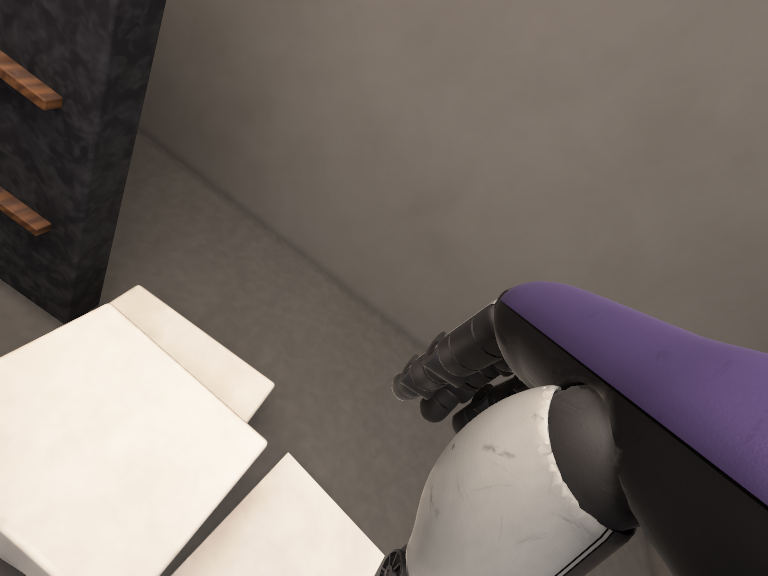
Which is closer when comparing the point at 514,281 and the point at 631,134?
the point at 631,134

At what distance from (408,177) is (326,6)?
2.122ft

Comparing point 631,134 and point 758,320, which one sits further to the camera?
point 758,320

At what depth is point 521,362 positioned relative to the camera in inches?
6.62

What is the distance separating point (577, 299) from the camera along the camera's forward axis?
0.157 m

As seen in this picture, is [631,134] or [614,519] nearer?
[614,519]

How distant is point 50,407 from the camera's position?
78.3 centimetres

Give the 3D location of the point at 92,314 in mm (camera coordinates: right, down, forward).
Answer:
(-649, 59, 931)

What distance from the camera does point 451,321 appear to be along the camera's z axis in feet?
6.410

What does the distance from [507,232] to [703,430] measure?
1641mm

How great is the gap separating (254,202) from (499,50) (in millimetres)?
1209

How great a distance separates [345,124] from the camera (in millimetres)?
1632

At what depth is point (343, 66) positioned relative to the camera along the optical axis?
5.001 ft

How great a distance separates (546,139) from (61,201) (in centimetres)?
142.4

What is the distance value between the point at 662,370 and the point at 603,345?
2.2 cm

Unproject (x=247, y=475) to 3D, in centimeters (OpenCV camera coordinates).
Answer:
(-41.3, 56.7, 126.4)

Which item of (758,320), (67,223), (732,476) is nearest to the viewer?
(732,476)

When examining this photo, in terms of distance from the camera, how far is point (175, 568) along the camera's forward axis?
1.036 meters

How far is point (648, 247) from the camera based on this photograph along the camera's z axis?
1.515 meters

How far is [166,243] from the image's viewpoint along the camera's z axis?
5.366ft

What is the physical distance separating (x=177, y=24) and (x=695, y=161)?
1.935m

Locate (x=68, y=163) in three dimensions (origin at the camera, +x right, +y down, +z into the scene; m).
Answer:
(-0.680, -0.268, 0.900)

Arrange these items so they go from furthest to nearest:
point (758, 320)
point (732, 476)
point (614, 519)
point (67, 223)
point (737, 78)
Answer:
point (758, 320)
point (737, 78)
point (67, 223)
point (614, 519)
point (732, 476)
